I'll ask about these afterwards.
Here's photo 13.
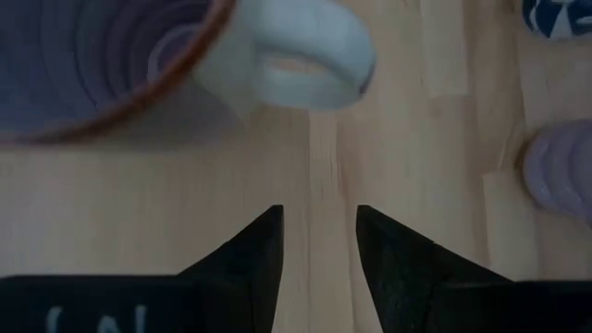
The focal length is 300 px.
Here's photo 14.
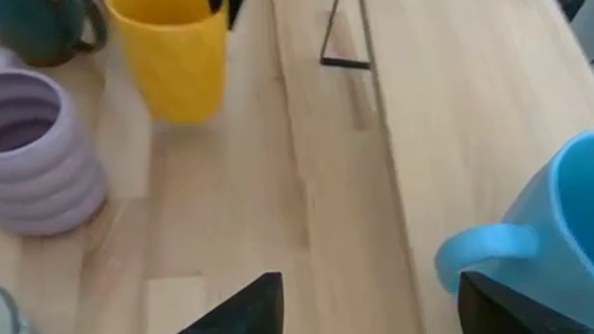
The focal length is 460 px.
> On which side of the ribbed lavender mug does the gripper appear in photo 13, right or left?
left
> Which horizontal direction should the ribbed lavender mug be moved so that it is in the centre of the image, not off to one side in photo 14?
right
